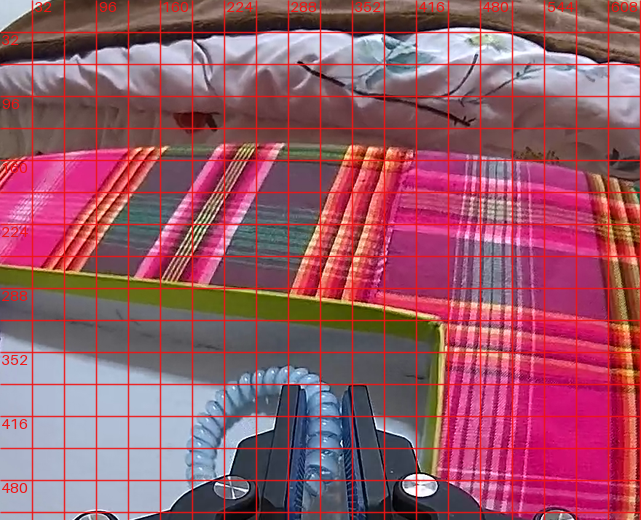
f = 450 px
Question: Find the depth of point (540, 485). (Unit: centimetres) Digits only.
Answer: 11.6

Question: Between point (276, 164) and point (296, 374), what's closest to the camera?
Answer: point (296, 374)

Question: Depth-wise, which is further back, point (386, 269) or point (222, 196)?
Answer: point (222, 196)

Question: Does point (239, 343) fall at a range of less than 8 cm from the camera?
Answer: No.

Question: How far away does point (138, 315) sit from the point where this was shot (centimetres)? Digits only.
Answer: 15.6

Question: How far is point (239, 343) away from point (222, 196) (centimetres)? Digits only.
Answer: 9.9

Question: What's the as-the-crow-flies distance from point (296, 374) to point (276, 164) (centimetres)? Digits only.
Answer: 12.9

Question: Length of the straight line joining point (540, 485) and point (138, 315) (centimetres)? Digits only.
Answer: 15.2

